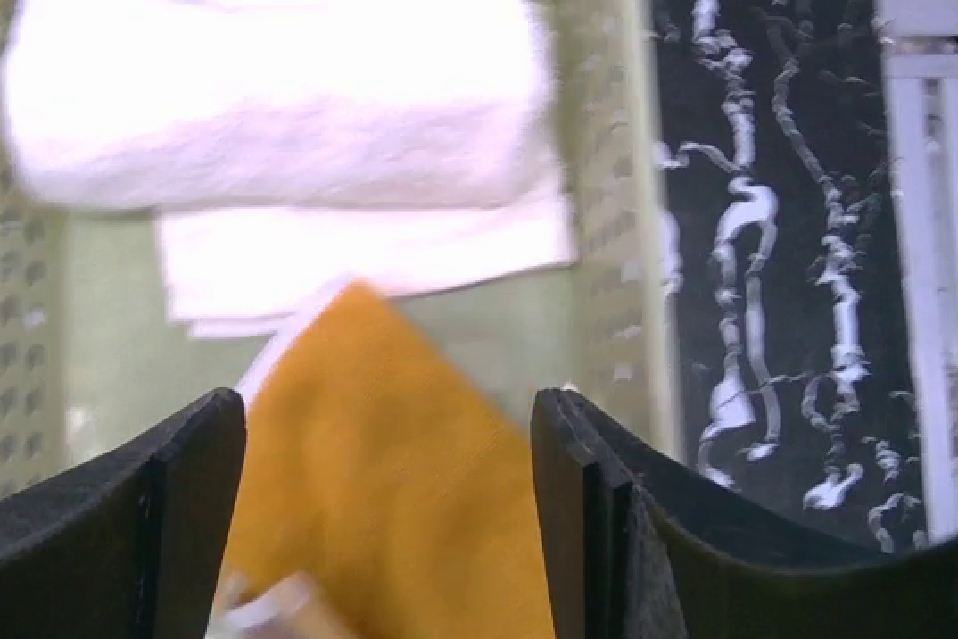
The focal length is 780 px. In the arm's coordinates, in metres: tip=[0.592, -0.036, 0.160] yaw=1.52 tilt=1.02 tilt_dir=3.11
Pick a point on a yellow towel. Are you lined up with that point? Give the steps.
Yellow towel: pixel (382, 507)
Going straight down, the gripper lands at: (401, 411)
Error right in the picture ≈ -0.006 m
Error up in the picture ≈ -0.027 m
Picture right, in the arm's axes = (cos(yaw), sin(yaw)) = (cos(1.52), sin(1.52)) = (0.051, 0.999)
Picture up, in the arm's axes = (-sin(yaw), cos(yaw)) = (-0.999, 0.051)
Move = error right × picture right + error up × picture up = -0.006 × (0.051, 0.999) + (-0.027) × (-0.999, 0.051) = (0.027, -0.007) m
New position = tip + move = (0.592, -0.036) + (0.027, -0.007) = (0.619, -0.043) m
Distance to move = √(0.027² + (-0.007)²) = 0.028 m
Lined up (within 0.02 m)? 0.028 ≥ 0.02, so no
